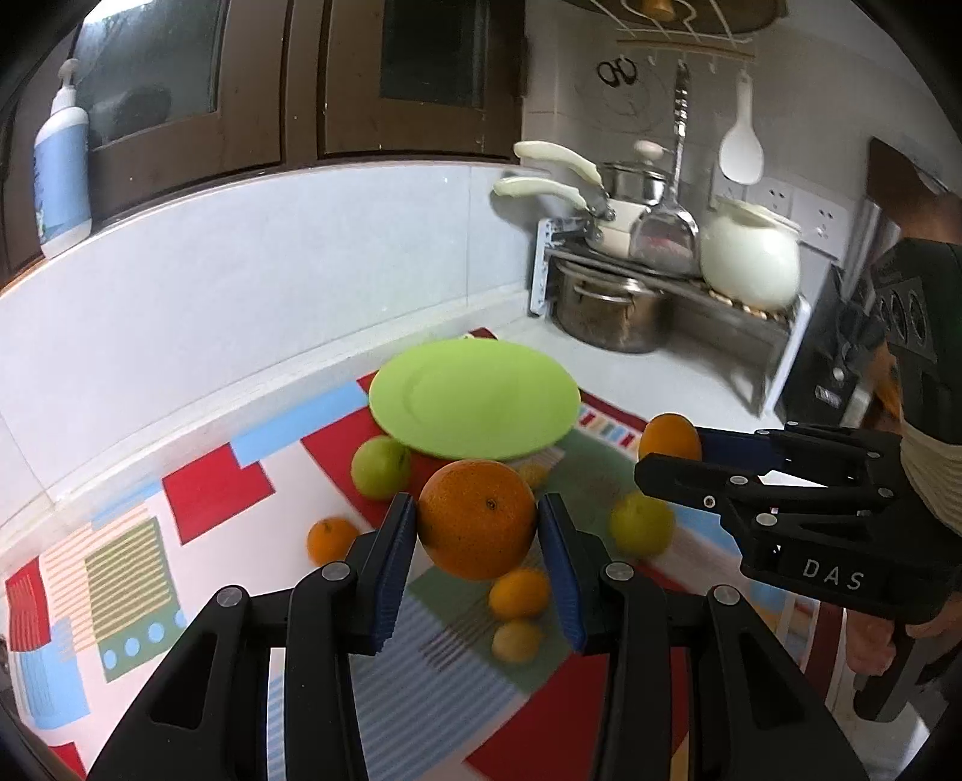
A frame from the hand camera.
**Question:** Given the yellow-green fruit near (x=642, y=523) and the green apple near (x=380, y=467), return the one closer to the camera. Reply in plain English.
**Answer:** Of the yellow-green fruit near (x=642, y=523) and the green apple near (x=380, y=467), the lower depth value goes to the yellow-green fruit.

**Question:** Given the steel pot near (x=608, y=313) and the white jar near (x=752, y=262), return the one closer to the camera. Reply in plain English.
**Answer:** Of the steel pot near (x=608, y=313) and the white jar near (x=752, y=262), the lower depth value goes to the white jar.

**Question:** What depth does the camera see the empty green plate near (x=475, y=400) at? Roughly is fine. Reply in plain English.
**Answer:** The distance between the camera and the empty green plate near (x=475, y=400) comes out to 39 cm.

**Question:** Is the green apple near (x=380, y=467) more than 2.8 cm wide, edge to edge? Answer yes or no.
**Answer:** Yes

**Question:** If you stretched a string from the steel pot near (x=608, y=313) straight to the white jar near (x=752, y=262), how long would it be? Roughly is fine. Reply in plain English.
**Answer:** The distance of the steel pot near (x=608, y=313) from the white jar near (x=752, y=262) is about 22 cm.

